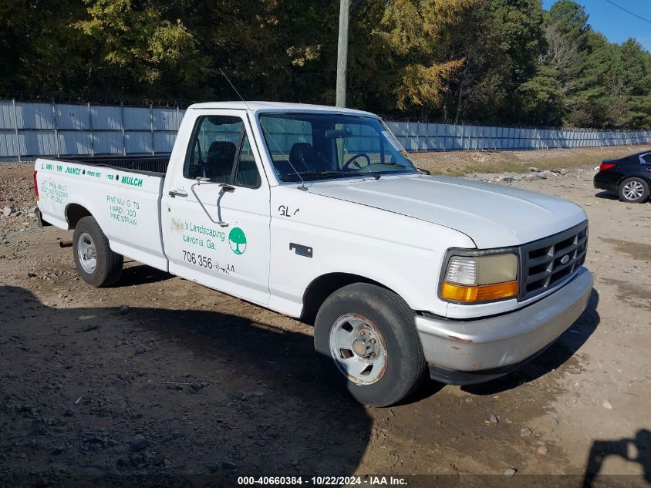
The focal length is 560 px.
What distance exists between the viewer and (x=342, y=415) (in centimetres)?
388

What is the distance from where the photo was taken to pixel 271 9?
98.9ft

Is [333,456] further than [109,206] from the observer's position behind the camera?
No

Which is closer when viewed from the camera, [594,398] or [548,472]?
[548,472]

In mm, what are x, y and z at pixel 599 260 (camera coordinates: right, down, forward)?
(4145, 245, 8458)

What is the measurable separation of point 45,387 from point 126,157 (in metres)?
3.74

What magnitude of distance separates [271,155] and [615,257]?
664cm

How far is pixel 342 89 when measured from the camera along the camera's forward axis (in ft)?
42.9

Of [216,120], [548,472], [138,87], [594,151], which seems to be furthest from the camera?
[594,151]

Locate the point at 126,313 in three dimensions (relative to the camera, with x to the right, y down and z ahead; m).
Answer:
(-2.05, 0.71, 5.76)

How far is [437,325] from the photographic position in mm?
3328

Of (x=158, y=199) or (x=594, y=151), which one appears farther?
(x=594, y=151)

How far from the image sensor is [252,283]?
444cm

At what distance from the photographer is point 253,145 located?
4.44 metres

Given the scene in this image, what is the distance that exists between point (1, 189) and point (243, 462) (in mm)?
13105

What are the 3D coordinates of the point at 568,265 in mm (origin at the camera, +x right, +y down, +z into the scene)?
(1782, 158, 4096)

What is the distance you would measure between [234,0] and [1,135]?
1484 cm

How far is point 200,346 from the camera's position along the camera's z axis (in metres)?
4.97

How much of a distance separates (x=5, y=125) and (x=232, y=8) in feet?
48.4

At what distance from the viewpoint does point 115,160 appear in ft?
23.0

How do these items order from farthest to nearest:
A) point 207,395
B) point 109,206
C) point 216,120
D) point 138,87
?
point 138,87, point 109,206, point 216,120, point 207,395

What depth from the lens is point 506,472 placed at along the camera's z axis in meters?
3.30

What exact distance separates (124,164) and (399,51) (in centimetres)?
3288
